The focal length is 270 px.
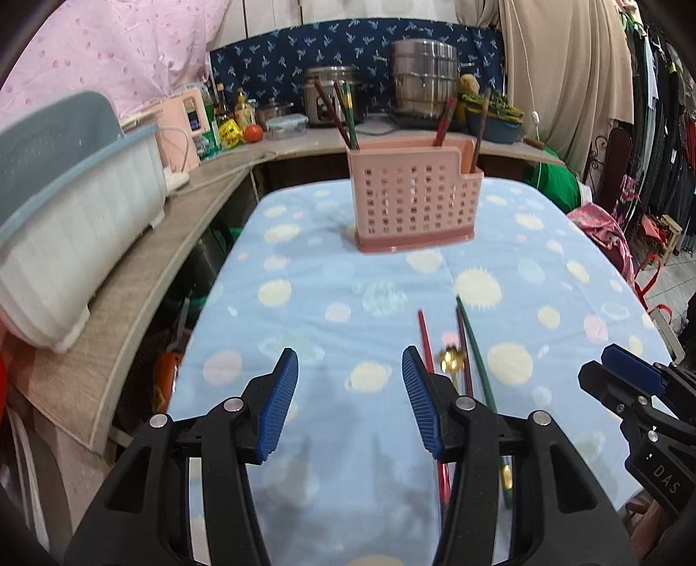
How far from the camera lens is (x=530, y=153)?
0.721 m

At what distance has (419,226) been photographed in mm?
356

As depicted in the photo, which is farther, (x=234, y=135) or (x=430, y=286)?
(x=234, y=135)

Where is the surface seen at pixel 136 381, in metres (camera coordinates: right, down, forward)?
(-0.485, 0.226, 0.437)

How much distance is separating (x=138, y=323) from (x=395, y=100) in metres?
1.063

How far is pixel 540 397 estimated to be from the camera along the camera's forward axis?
195mm

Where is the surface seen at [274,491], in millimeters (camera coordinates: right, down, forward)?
(-61, 172, 164)

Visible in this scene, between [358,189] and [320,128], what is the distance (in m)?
0.800

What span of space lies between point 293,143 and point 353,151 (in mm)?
603

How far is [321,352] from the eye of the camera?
265mm

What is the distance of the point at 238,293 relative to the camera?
13.33 inches

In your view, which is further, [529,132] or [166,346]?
[529,132]

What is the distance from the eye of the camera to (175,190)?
50.5 cm

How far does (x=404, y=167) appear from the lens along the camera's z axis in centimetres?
29.6

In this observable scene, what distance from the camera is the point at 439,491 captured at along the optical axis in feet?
0.507

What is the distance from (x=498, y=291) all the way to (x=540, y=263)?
11.1 centimetres

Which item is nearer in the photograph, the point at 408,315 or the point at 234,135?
the point at 408,315

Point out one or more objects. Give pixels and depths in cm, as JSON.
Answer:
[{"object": "red chopstick", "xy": [424, 333], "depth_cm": 27.0}, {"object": "back counter", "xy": [312, 142], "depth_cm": 77.0}, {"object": "green chopstick", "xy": [476, 353], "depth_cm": 24.2}, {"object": "wooden counter", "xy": [144, 279], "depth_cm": 27.6}, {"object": "small gold spoon", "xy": [453, 359], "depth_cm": 23.7}, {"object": "pink perforated utensil holder", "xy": [413, 203], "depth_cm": 33.2}]
